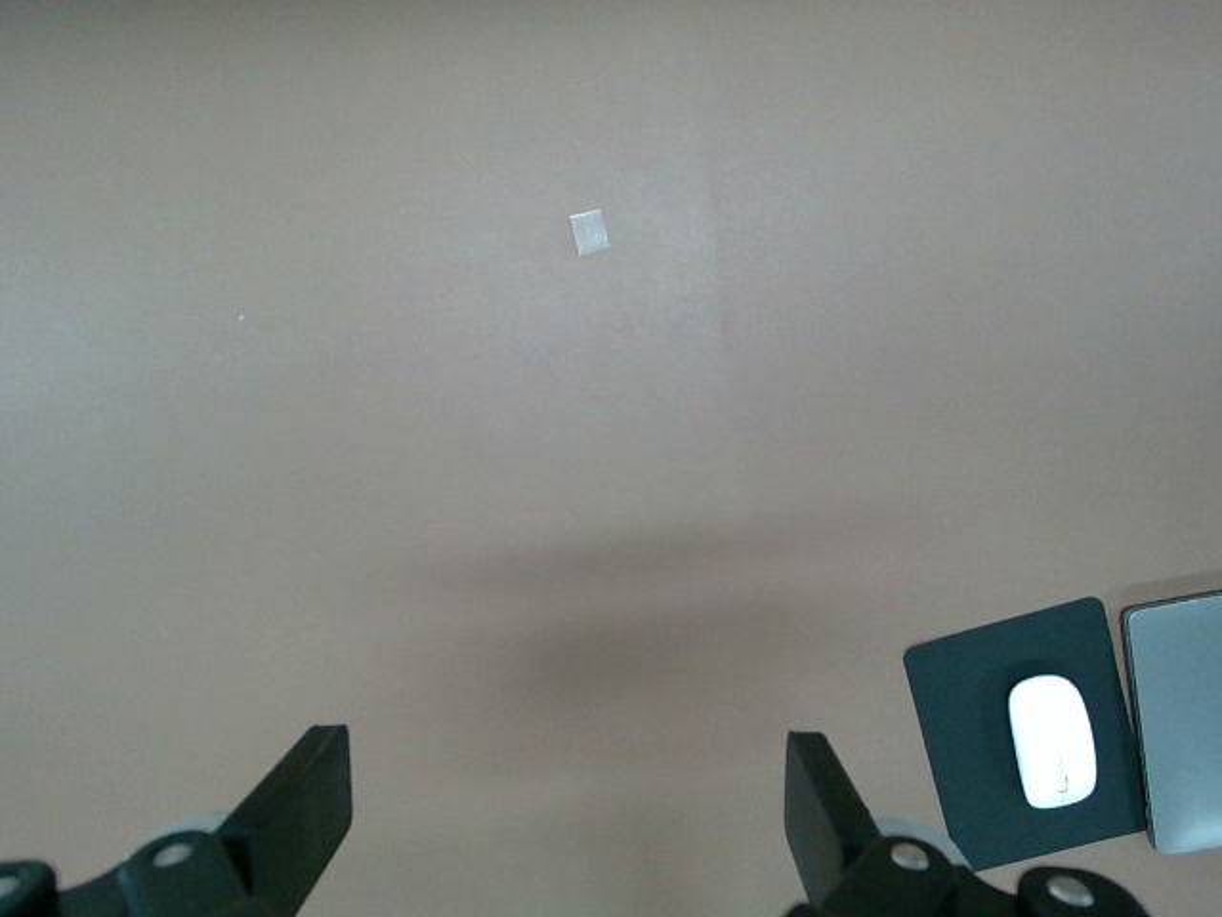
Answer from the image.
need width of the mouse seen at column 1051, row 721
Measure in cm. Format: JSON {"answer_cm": 6.0}
